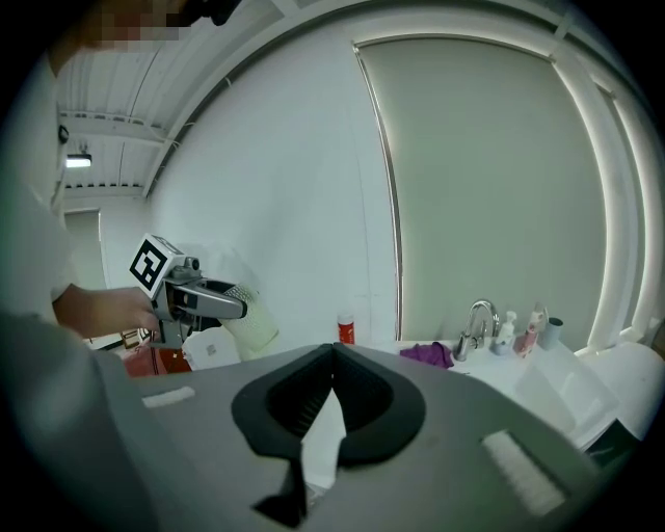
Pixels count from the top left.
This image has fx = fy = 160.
(1) Looking at this photo, what's the depth of point (457, 233)? Tell me briefly.
Solution: Estimated at 592 mm.
(2) At which pixel can you see any cup, and how far away, in mm?
Solution: (248, 316), 194 mm
